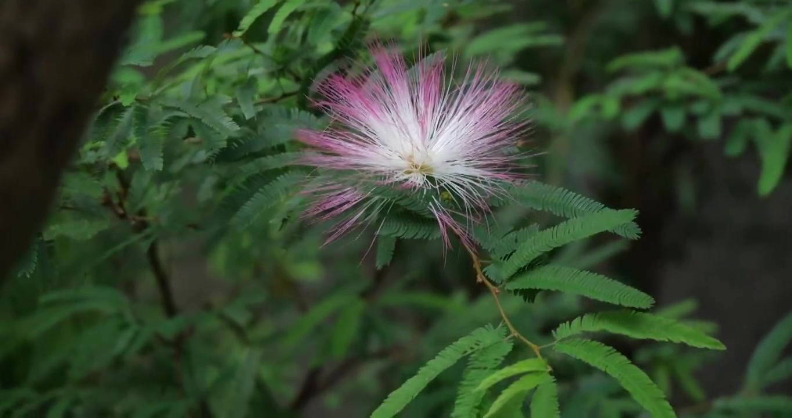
Input: Quick check: width of the powder puff flower @ (x=413, y=141) (centimetres)? Round it.
Output: 6 centimeters
Input: Estimate how far from the lens the powder puff flower @ (x=413, y=141) is. [centimetres] Round it.
Output: 30 centimeters
Input: Now find how far the leaf stem @ (x=497, y=300) is from the green leaflet @ (x=639, y=328). [centimetres] Round it.
Output: 3 centimeters
